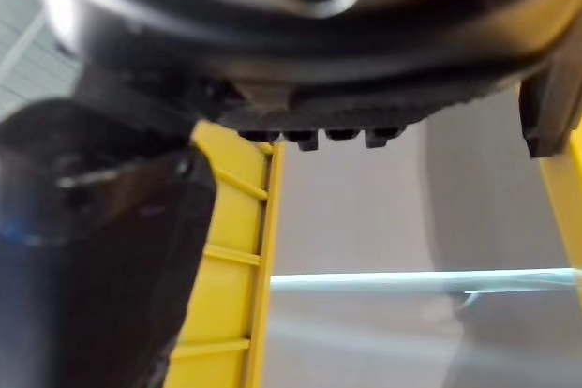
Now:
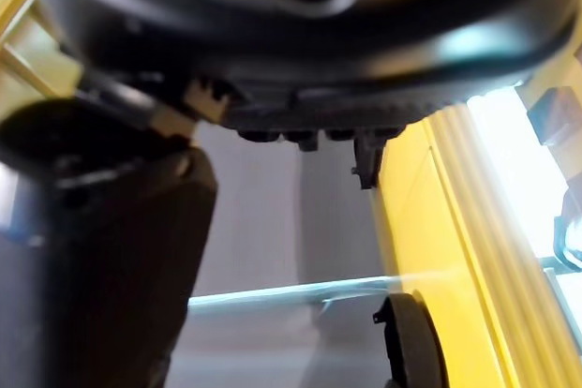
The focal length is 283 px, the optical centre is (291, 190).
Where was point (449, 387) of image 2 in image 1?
out of view
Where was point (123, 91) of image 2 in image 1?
moved
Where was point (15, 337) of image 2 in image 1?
moved
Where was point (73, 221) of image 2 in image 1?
on the gripper
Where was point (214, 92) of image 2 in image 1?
on the gripper
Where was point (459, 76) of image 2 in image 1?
on the gripper
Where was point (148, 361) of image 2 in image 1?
on the gripper
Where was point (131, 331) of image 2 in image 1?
on the gripper
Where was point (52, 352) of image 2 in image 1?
on the gripper
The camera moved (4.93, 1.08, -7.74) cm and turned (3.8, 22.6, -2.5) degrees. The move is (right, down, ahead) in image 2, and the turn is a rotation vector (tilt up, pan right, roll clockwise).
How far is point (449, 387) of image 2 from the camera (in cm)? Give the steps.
In image 1: out of view, so can't triangulate
Estimated depth ≈ 24.2 cm
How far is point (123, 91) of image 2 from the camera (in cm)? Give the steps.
In image 1: it moved, so can't triangulate
Estimated depth ≈ 5.5 cm
